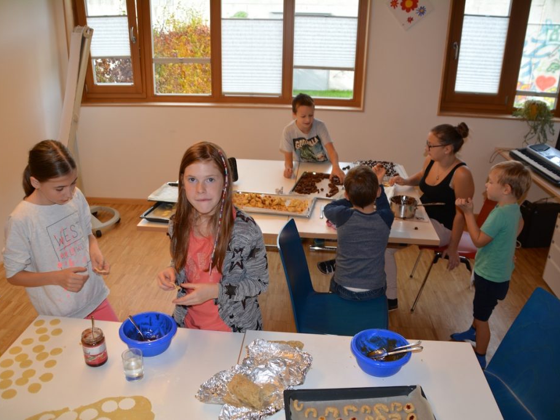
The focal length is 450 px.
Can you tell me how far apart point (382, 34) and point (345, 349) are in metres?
3.44

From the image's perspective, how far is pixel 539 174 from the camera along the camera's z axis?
11.6ft

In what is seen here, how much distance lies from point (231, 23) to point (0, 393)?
3.87m

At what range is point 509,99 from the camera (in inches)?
174

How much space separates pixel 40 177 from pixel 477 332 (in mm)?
2293

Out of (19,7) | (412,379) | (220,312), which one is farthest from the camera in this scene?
(19,7)

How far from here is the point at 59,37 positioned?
4.26 m

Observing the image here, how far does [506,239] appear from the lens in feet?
7.52

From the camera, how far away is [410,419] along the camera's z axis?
49.5 inches

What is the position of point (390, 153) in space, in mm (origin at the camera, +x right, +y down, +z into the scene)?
(1105, -565, 4510)

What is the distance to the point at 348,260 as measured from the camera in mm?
2232

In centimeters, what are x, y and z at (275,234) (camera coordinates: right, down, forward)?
(-2, 13, 238)

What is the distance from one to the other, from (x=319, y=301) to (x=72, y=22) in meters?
3.76

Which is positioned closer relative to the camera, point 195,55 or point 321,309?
point 321,309

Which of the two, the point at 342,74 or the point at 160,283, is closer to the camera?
the point at 160,283

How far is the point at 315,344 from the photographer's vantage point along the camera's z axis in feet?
5.07

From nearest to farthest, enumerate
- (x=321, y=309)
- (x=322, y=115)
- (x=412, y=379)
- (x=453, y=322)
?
1. (x=412, y=379)
2. (x=321, y=309)
3. (x=453, y=322)
4. (x=322, y=115)

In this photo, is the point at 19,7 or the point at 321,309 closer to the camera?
the point at 321,309

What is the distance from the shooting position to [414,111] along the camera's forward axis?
436 cm

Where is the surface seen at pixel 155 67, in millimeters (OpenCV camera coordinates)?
(-1278, -1459, 4555)

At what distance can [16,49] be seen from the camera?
3629mm

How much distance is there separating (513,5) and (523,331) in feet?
11.7

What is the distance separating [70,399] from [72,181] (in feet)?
2.72
